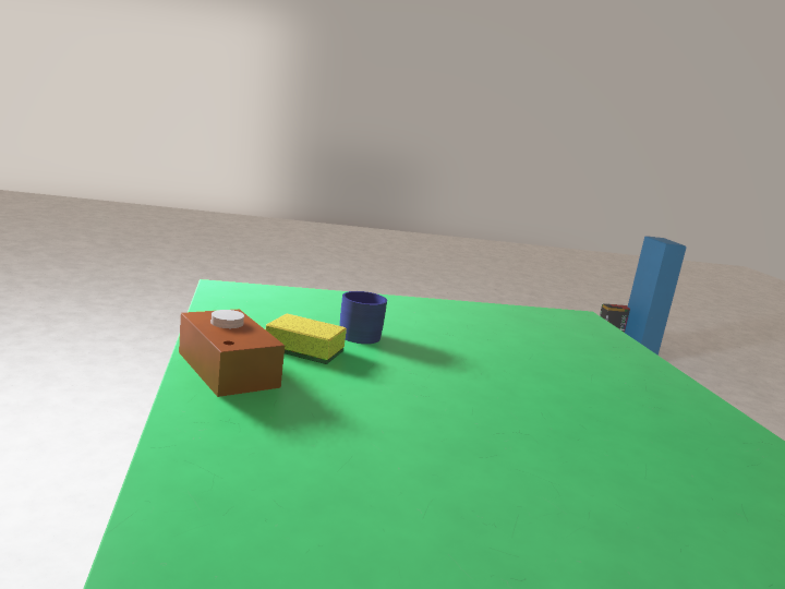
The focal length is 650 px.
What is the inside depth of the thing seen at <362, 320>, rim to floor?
6.2 centimetres.
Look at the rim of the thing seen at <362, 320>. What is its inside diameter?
6.5 centimetres.
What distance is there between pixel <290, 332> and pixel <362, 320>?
12.9 centimetres.
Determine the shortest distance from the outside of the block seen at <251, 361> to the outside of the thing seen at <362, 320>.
17.1 centimetres.
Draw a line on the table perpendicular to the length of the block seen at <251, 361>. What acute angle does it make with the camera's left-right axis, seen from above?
37°.
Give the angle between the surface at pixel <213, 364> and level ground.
90°.
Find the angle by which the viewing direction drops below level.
16°.
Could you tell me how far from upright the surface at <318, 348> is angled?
0°.
